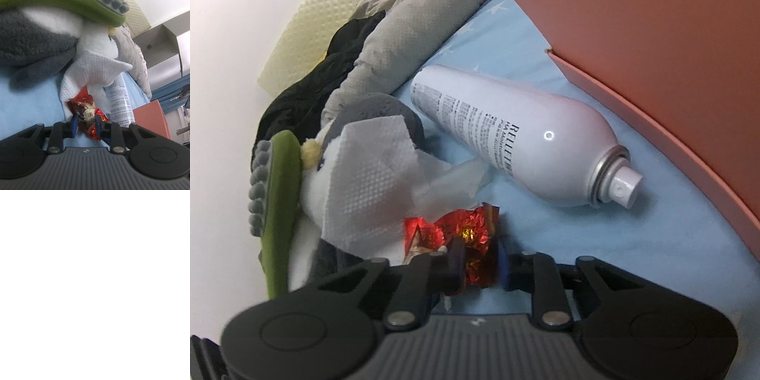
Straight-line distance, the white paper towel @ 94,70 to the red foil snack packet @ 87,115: 6.5 cm.
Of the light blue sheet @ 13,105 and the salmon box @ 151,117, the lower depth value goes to the light blue sheet.
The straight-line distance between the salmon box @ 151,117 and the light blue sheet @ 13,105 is 30.0 cm.
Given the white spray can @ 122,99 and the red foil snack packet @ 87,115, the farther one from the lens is the white spray can.
